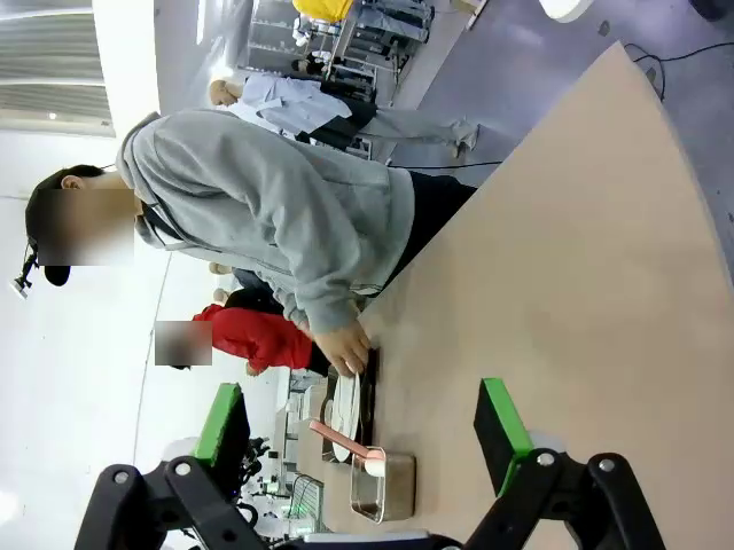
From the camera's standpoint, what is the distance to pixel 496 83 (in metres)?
2.18

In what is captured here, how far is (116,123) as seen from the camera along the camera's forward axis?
3424mm

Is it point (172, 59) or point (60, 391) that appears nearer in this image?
point (172, 59)

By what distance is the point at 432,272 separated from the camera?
69.8 centimetres

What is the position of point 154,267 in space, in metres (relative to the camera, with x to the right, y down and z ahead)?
(-2.723, -0.199, 4.818)

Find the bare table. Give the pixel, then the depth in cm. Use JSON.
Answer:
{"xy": [552, 285], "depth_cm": 39.8}

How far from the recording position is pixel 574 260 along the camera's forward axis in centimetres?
37.0

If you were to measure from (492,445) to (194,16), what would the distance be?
13.377 feet

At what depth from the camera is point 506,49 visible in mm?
2097

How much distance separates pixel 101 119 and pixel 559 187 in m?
4.74

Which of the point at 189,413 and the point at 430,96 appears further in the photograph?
the point at 189,413

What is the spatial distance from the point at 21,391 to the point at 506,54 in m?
6.00

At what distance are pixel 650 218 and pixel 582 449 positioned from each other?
0.20 metres

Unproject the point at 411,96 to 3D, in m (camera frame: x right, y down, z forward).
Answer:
(0.407, -1.765, 3.653)

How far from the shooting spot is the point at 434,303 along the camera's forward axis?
0.67 meters

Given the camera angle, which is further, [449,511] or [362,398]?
[362,398]

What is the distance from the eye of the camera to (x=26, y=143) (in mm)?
3435

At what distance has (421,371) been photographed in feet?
2.19
